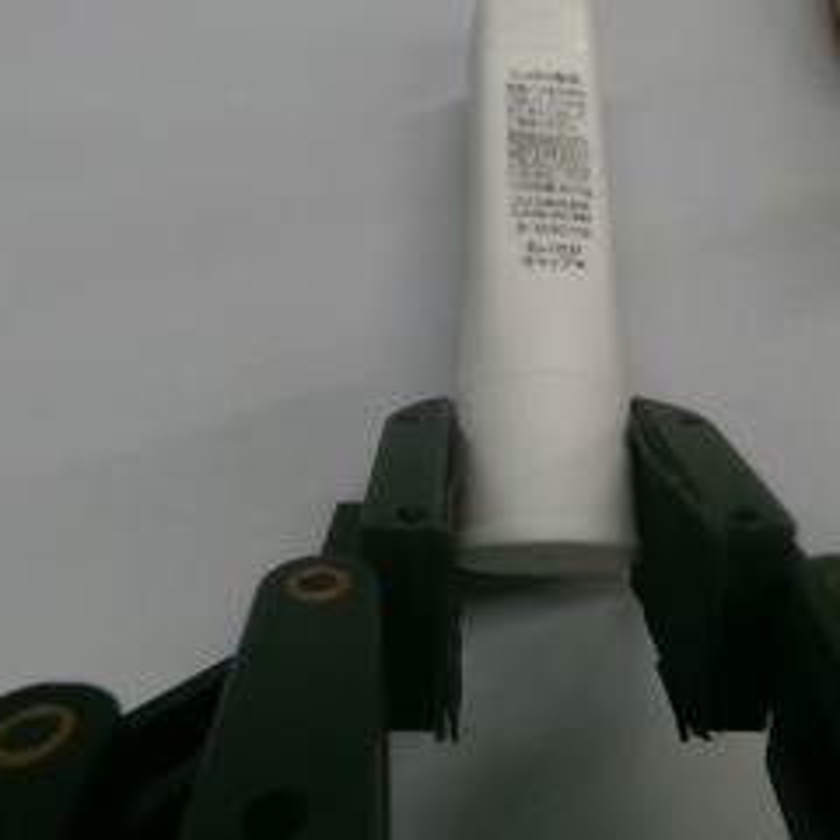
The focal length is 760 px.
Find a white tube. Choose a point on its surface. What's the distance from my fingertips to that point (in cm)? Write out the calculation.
Where the fingertips would meet: pixel (532, 463), depth: about 11.2 cm
White tube: pixel (540, 383), depth: about 8.4 cm
Forward = object depth - fingertip depth = 8.4 - 11.2 = -2.8 cm
Right of the fingertips: about -0.2 cm
Down from the fingertips: about -1.1 cm
Straight-line distance = sqrt(forward^2 + right^2 + down^2) = sqrt((-2.8)^2 + (-0.2)^2 + (-1.1)^2) = 3.0 cm
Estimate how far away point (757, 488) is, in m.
0.074
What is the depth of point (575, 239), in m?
0.091
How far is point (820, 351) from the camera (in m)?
0.125
